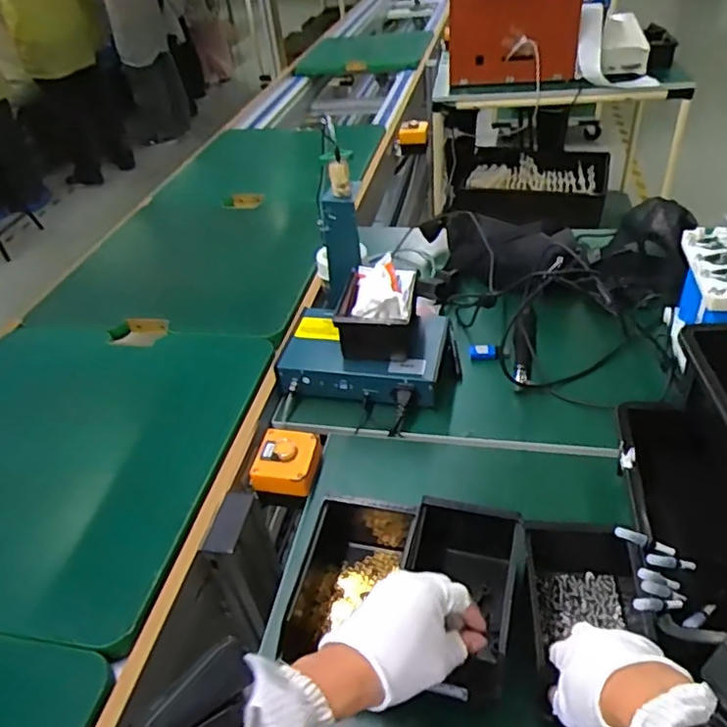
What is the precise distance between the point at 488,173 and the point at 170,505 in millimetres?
1727

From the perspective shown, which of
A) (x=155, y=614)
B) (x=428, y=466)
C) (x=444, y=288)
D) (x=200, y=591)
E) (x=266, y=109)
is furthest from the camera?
(x=266, y=109)

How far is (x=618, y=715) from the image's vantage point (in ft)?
1.311

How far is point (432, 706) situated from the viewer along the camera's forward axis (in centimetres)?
56.3

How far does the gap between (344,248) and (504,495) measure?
1.465 ft

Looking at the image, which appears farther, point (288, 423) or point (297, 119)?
point (297, 119)

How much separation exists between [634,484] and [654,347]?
28.6cm

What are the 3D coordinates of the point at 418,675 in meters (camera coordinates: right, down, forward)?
(0.040, 0.227, 0.438)

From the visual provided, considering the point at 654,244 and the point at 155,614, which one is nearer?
the point at 155,614

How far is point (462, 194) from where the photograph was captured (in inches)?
91.14

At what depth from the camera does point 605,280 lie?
0.981 meters

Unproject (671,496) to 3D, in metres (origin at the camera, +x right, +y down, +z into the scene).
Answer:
(0.346, 0.149, 0.675)

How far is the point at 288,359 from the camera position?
876 mm

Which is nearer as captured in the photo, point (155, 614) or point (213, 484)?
point (155, 614)

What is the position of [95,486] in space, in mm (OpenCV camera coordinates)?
(-428, 197, 962)

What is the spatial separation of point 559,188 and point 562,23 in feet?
1.818

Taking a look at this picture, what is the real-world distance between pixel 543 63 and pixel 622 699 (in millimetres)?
1878

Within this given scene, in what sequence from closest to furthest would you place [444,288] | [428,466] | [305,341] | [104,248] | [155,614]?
[155,614], [428,466], [305,341], [444,288], [104,248]

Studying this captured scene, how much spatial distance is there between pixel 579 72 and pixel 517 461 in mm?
1567

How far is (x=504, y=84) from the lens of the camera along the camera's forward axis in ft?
6.234

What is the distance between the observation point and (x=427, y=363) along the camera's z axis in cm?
83.1

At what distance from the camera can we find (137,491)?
1019 mm

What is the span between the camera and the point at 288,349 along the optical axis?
895 millimetres
